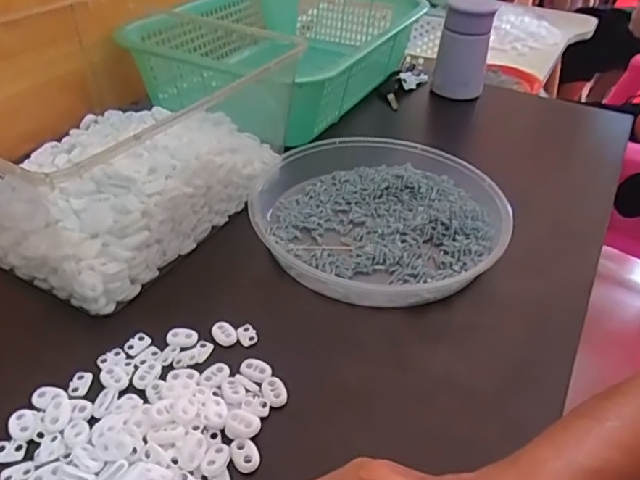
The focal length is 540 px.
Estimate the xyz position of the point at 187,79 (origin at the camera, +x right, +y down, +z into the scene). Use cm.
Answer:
(-15.7, -19.0, 64.2)

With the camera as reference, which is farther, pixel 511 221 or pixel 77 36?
pixel 77 36

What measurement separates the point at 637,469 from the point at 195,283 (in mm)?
335

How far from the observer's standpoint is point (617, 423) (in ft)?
0.945

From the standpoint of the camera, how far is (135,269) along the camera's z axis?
1.396ft

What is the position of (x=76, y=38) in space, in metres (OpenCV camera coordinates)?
(-0.289, -0.238, 0.643)

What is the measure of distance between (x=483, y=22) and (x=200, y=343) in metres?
0.567

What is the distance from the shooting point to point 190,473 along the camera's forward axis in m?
0.317

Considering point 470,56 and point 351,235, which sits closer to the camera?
point 351,235

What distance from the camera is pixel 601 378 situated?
1.434m

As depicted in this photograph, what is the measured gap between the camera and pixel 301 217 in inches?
20.76

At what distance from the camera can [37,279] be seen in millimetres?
435

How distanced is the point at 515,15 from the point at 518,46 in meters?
0.189

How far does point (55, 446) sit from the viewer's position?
331 mm

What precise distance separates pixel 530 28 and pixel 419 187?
1.000 m

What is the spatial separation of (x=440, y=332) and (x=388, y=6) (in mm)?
599

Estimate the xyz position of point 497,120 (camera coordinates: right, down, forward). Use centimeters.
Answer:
(25.4, -17.1, 77.0)

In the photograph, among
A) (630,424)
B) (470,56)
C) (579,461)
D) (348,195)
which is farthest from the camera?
(470,56)

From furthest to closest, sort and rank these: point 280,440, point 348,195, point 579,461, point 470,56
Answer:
1. point 470,56
2. point 348,195
3. point 280,440
4. point 579,461

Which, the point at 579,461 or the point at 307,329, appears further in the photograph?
the point at 307,329

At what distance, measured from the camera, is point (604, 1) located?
2070 mm

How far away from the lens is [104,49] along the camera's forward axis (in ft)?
2.204

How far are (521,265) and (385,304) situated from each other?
0.409ft
